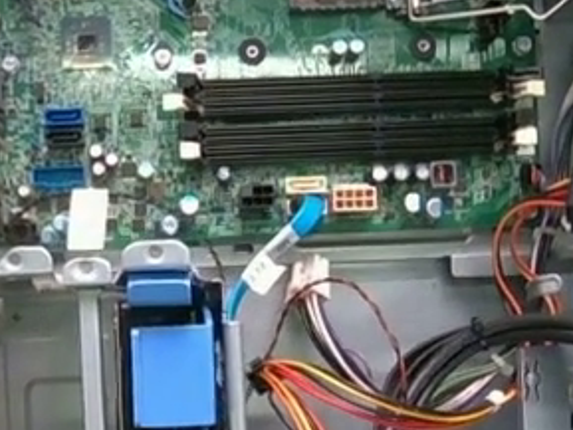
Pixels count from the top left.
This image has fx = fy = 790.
What depth does the camera see pixel (322, 353) at? Reply in plain English.
Answer:
From the look of it, pixel (322, 353) is 33.3cm from the camera.
camera to pixel (363, 213) distance pls
Reply in plain English.
Answer:
Pixel (363, 213) is at a depth of 35.4cm.
Is pixel (536, 365) further away from the camera than pixel (433, 286)? (yes/no)
Answer:
no
How far away from the viewer does pixel (221, 177) sit? Reply in plain English.
Answer:
Pixel (221, 177) appears at a camera distance of 33.7cm.
How far from the camera would you say pixel (238, 242) is? Reply in plain English.
Answer:
Pixel (238, 242) sits 35.1cm from the camera.
Compute the depth of pixel (544, 248) in camera coordinates. Reply in plain English.
Answer:
Seen from the camera, pixel (544, 248) lies at a depth of 34.7cm.
Any idea how far pixel (363, 213) is from pixel (322, 353)? Reply in plain English.
Answer:
The distance from pixel (363, 213) to pixel (322, 353) is 6.5cm.
